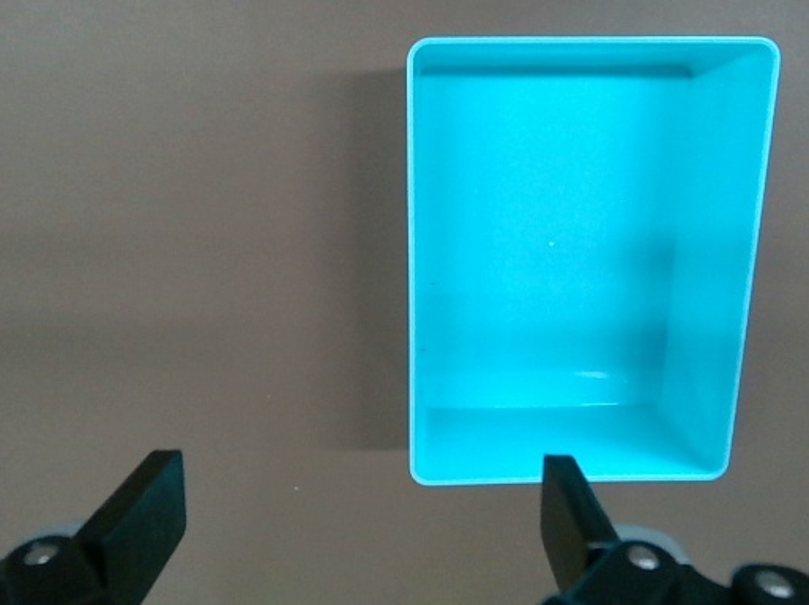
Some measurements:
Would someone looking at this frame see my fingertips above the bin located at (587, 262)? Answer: no
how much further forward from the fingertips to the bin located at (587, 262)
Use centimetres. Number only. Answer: 35.3
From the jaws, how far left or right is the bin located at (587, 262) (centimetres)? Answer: right: 16.5
